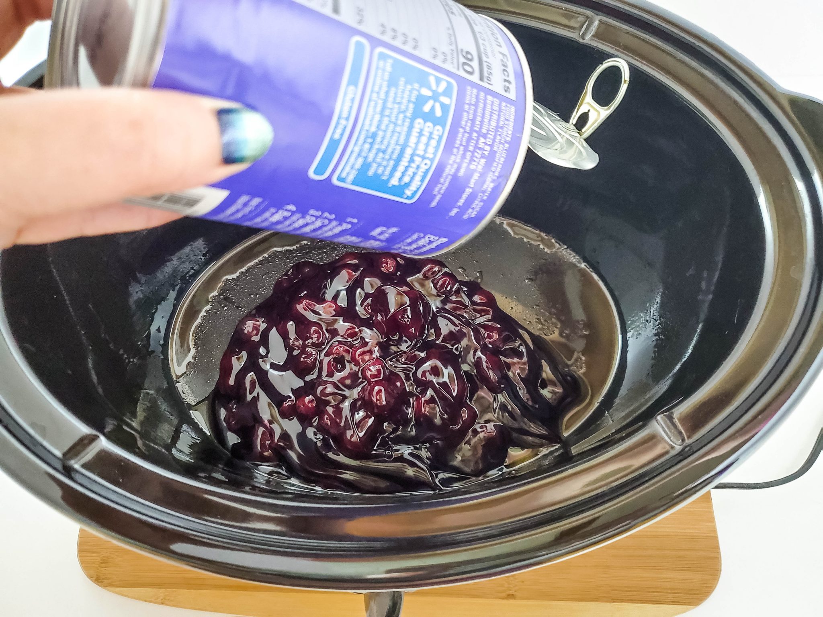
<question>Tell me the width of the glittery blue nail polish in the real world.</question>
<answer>0.5 in</answer>
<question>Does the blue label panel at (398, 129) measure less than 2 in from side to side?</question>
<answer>yes</answer>
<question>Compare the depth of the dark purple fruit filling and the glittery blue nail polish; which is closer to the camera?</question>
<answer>the glittery blue nail polish</answer>
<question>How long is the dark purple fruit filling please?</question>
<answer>5.7 in</answer>
